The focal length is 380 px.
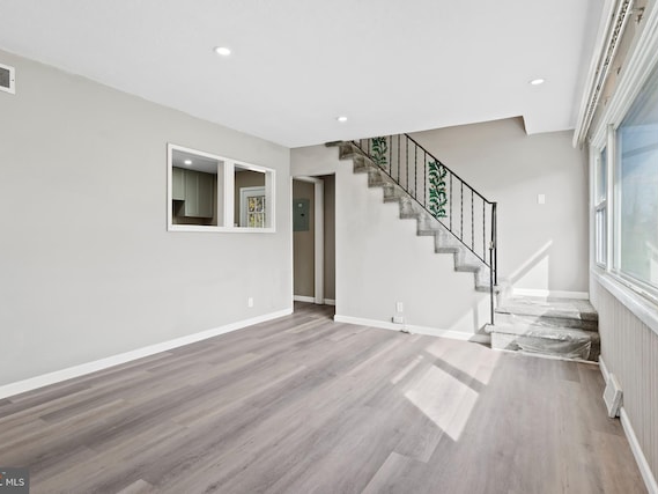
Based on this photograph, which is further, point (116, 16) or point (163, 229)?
point (163, 229)

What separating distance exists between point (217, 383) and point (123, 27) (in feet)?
8.80

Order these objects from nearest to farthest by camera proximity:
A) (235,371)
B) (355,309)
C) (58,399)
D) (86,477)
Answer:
(86,477)
(58,399)
(235,371)
(355,309)

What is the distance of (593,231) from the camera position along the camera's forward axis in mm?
4318

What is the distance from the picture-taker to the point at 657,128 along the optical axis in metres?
2.09

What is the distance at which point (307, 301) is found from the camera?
283 inches

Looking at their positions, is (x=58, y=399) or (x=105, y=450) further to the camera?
(x=58, y=399)

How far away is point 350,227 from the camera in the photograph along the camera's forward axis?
5.51 meters

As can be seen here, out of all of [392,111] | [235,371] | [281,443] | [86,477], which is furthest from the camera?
[392,111]

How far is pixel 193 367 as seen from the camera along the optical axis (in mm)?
3507

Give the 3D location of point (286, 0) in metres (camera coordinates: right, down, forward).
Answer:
(-0.25, -1.44, 2.23)

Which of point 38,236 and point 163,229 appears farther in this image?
point 163,229

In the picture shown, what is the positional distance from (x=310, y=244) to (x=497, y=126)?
3618 millimetres

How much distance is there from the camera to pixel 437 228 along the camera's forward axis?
4.90 m

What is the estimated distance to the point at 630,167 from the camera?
277cm

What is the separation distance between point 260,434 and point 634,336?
7.43ft

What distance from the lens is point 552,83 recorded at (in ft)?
11.1

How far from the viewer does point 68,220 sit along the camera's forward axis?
3.17 m

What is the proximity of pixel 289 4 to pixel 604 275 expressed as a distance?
3.39 metres

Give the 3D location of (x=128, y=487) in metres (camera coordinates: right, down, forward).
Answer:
(-0.96, 1.15, 1.81)

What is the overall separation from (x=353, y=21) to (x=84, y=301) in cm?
308

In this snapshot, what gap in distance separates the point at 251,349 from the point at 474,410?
2.29m

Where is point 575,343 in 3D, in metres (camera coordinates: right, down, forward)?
(2.40, 0.94, 3.82)
